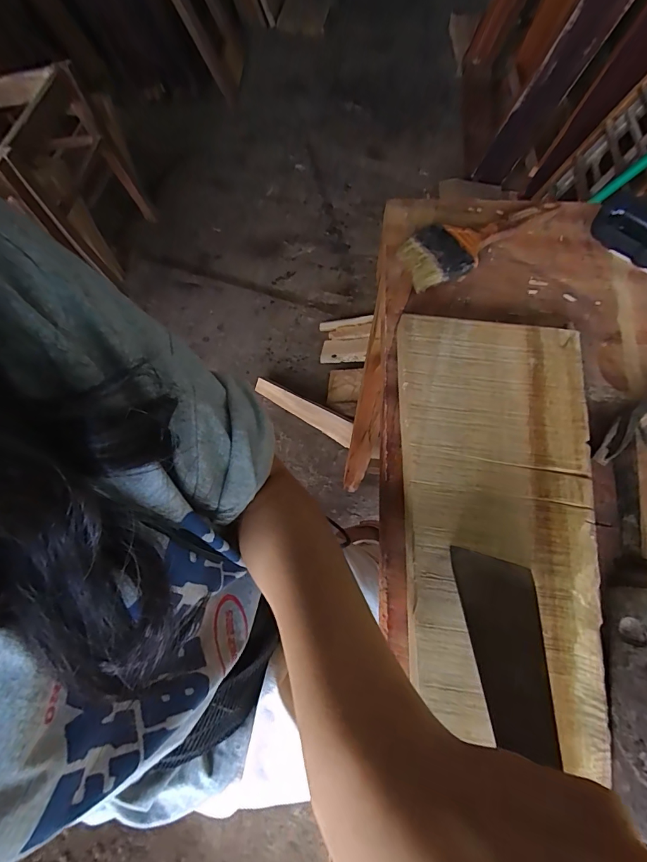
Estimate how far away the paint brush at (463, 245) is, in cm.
36.3
